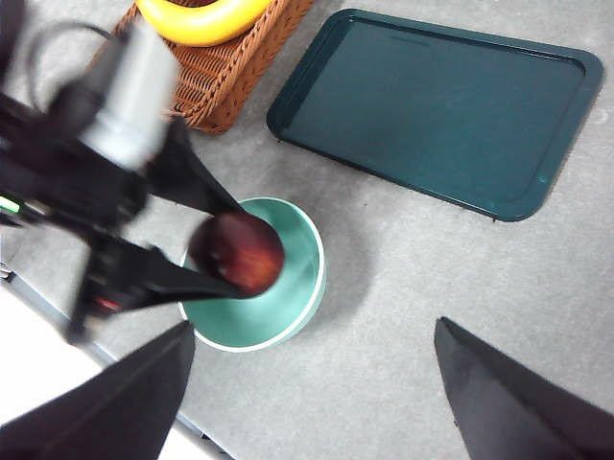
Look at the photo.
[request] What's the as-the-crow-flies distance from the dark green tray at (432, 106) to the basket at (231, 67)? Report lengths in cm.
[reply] Somewhere around 18.7 centimeters.
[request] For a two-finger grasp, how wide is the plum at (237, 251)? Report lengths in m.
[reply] Around 0.060 meters across.
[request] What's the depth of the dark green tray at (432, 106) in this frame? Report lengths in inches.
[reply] About 15.3 inches from the camera.
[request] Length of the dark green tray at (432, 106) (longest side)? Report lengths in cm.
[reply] My estimate is 26.9 centimeters.
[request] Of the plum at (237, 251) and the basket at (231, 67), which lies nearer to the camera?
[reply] Should be the plum.
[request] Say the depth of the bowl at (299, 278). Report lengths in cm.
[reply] That's 35.2 centimeters.
